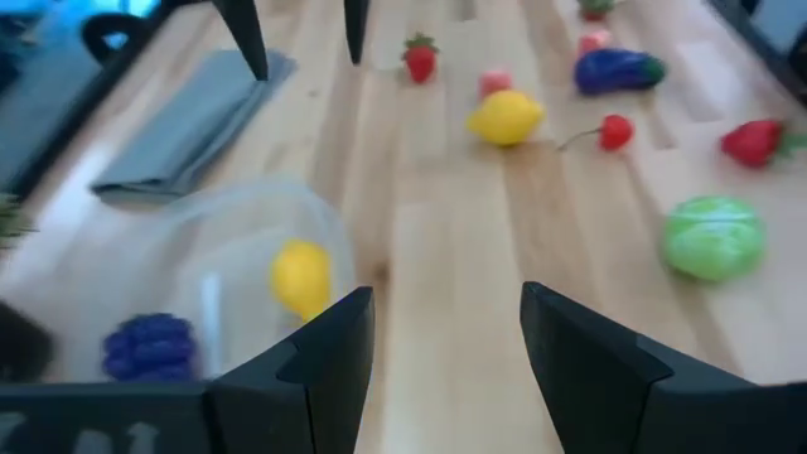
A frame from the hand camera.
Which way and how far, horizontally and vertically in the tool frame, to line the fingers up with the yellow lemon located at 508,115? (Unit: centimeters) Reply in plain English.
To line the gripper up with the yellow lemon located at 508,115 in its own frame, it should move 7.0 centimeters right and 3.1 centimeters up.
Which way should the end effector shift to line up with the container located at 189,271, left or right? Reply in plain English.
To line up with the container located at 189,271, the gripper must shift left.
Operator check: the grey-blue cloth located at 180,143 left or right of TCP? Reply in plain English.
The lateral correction needed for the grey-blue cloth located at 180,143 is to the left.
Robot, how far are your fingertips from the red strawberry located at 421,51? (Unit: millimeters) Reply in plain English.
Measured from the fingertips, the red strawberry located at 421,51 is 367 millimeters away.
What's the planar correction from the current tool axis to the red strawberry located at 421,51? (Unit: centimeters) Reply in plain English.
In the end effector's frame, pointing the fingers straight at the red strawberry located at 421,51 calls for a shift of 0.3 centimeters right and 8.6 centimeters up.
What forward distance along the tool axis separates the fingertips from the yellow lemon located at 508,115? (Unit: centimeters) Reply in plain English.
To be level with the yellow lemon located at 508,115, the gripper must still advance 24.1 centimeters.
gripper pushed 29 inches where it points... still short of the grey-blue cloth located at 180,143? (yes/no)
no
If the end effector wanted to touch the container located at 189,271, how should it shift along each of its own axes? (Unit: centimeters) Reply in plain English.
Using the gripper's own axes, the move from the fingertips to the container located at 189,271 is 18.8 centimeters left, 8.8 centimeters down and 20.2 centimeters forward.
